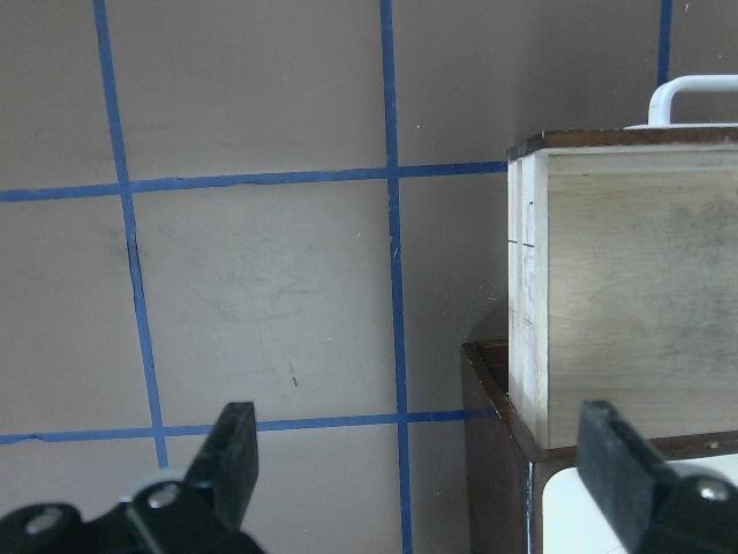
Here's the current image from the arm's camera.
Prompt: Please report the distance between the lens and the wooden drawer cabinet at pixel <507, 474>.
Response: 0.358 metres.

